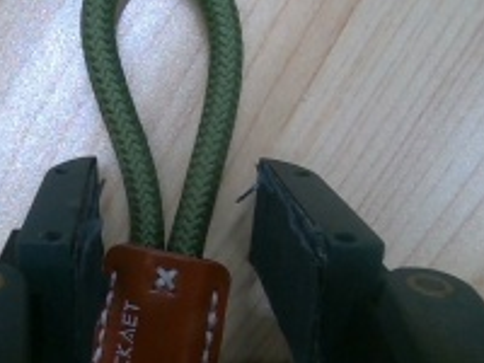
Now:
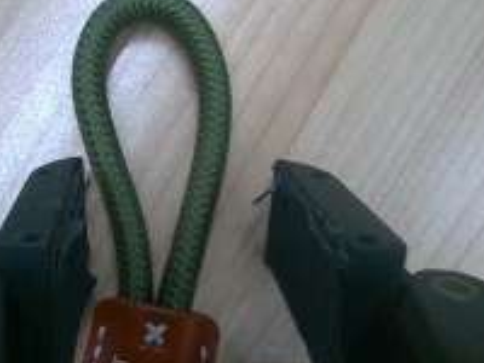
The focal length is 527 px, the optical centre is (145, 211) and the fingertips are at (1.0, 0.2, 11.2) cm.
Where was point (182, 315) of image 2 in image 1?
[193, 260]
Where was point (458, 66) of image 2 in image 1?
[458, 42]
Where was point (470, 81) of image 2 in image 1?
[470, 57]
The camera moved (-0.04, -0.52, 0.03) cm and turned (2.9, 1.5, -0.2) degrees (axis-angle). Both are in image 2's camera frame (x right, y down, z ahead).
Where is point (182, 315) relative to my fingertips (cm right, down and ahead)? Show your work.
Match in image 1: (193, 260)
Lens distortion: small
With the camera's turn undone = (193, 260) rotated by (-2.9, -1.5, 0.2) degrees = (179, 287)
Shift in y = 287 - 315 = -28 px
Pixels from centre = 287 - 211 = 76 px
Depth = (focal length * move down - pixels from centre * move ahead) / shift = (527 * (-0.52) - 76 * 0.03) / (-28) = (-274.04 - 2.28) / (-28) = -276.32 / (-28) = 9.9 cm
Right of the camera = (x - centre x) * depth / focal length = (182 - 145) * 9.9 / 527 = 0.7 cm
Down from the camera = (y - centre y) * depth / focal length = (315 - 211) * 9.9 / 527 = 2.0 cm
From the fingertips = (right, down, depth) - fingertips = (0.7, 2.0, 9.9) - (1.0, 0.2, 11.2) = (-0.3, 1.8, -1.3) cm
Between the fingers? maybe
